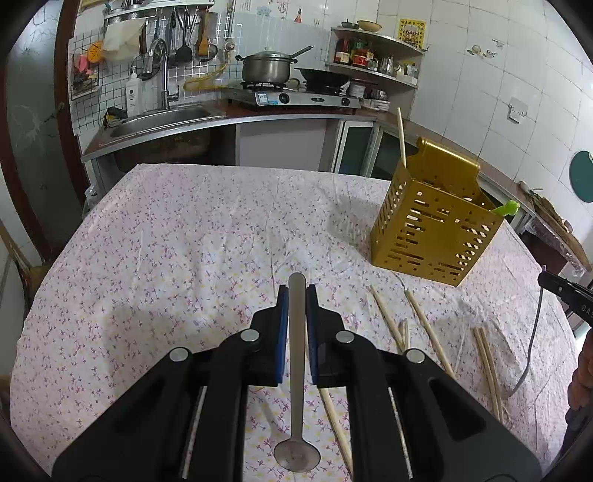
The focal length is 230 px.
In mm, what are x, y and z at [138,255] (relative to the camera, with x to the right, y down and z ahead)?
(-202, 24, 243)

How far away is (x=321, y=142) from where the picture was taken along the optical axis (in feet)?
4.01

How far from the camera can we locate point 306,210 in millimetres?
359

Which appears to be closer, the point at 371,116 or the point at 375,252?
the point at 375,252

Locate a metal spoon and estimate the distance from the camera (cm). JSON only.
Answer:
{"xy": [297, 375], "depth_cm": 10.0}

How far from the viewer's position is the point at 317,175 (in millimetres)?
462

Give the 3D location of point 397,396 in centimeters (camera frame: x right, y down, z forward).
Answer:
(3.2, 5.0, 5.4)

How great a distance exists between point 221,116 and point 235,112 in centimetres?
11.1

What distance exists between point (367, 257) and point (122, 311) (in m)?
0.31

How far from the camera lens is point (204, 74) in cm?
98.7

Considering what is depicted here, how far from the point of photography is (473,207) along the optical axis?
206 mm

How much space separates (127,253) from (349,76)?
1425 millimetres

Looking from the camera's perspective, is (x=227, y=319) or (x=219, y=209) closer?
(x=227, y=319)

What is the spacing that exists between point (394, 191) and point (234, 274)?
0.22 meters

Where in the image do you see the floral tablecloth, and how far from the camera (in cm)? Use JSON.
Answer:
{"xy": [178, 237], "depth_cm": 27.8}

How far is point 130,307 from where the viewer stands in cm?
19.1

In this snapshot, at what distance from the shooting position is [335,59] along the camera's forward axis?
4.505 ft

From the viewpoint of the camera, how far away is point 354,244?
317 mm

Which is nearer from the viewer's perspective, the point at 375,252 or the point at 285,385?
the point at 285,385
